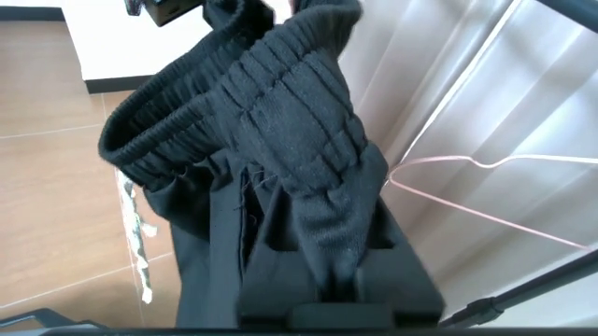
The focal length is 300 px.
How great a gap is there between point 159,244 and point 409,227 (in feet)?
3.192

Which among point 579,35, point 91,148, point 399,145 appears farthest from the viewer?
point 91,148

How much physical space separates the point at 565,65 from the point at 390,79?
40.4 cm

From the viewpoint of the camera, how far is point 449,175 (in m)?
0.804

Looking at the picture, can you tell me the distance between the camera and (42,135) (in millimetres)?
1388

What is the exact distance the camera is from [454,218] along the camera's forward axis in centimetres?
81.6

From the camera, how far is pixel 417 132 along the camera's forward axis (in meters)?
0.850

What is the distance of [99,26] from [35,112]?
527 mm

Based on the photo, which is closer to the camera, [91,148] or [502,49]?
[502,49]

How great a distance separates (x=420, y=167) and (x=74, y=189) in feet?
4.458

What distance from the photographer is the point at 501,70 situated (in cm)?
61.8

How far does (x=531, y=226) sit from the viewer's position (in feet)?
2.097

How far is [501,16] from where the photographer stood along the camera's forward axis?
1.917 ft

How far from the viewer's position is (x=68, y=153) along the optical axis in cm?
136.2

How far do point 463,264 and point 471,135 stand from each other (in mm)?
361

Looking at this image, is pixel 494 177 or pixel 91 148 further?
pixel 91 148

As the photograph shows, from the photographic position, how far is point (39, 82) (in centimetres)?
159.0

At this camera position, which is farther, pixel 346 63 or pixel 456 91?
pixel 346 63

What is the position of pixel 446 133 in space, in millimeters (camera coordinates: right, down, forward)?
(381, -88, 774)

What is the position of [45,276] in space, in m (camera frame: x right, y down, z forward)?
(-0.879, 0.379, 1.036)

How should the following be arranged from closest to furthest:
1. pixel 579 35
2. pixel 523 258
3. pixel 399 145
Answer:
pixel 579 35 < pixel 523 258 < pixel 399 145

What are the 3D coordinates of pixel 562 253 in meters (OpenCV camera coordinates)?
(0.526, 0.169, 0.592)

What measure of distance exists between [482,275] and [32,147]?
5.896 ft
